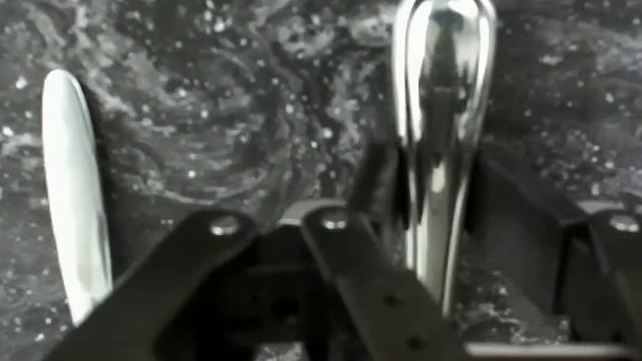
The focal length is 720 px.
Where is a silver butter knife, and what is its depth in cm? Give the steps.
Position in the image: (76, 196)
Edges: (49, 199), (101, 192)
Size in the image = sqrt((101 - 49)^2 + (199 - 192)^2) = 52 px
Actual size: about 1.2 cm
Depth = focal length * actual size / size in the image = 720 * 1.2 / 52 = 16.6 cm
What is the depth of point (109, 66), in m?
0.16
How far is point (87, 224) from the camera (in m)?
0.17
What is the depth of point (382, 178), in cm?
14.7
